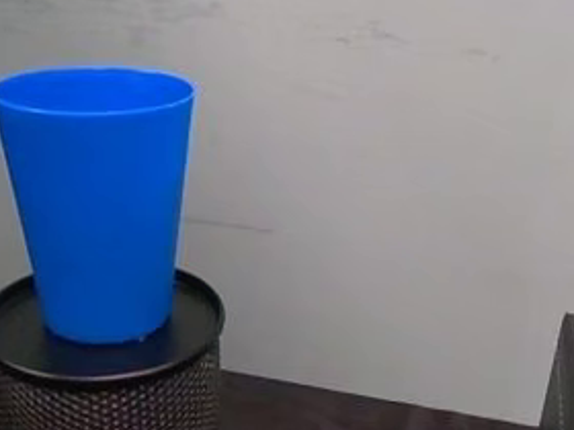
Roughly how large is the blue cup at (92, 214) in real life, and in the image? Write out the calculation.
Actual size ≈ 9.3 cm
Edges: (92, 68), (92, 342)
Apparent size = 342 - 68 = 274 px
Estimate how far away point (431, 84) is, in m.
0.644
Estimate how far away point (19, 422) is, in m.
0.257
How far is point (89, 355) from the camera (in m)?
0.259
